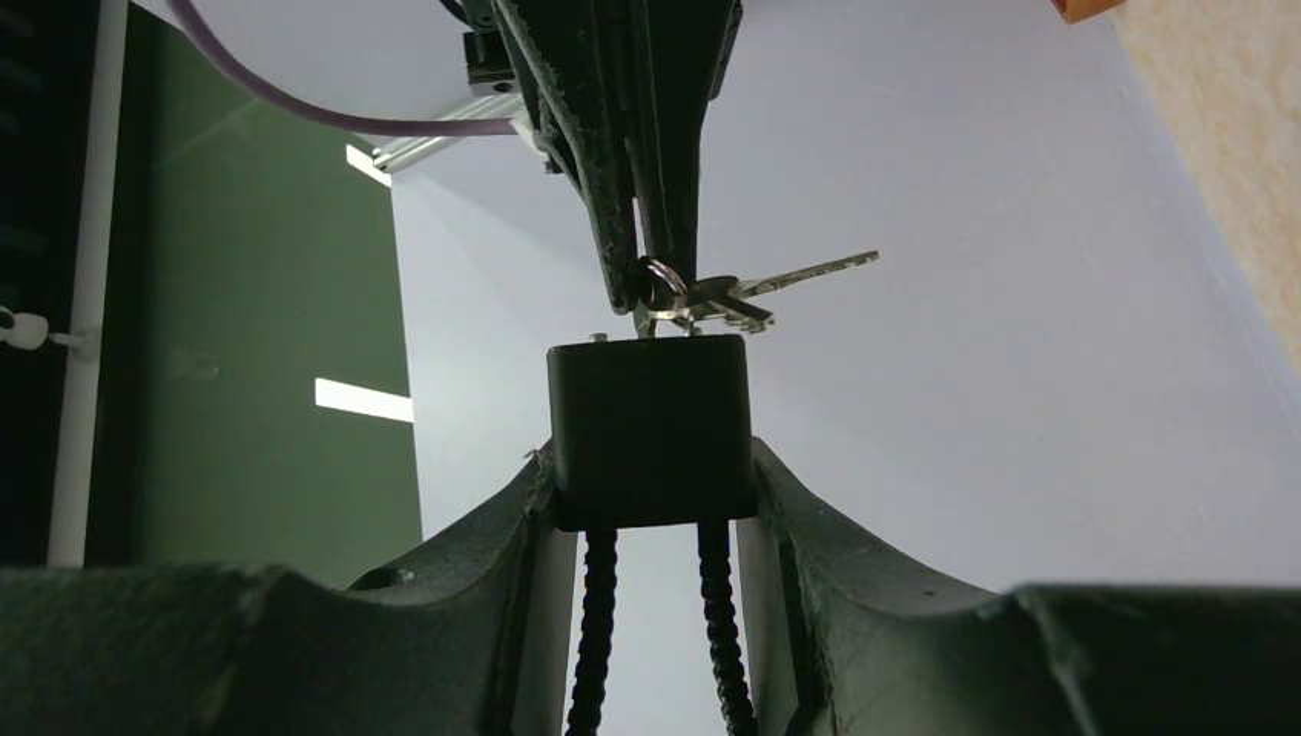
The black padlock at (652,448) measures 32 mm across.
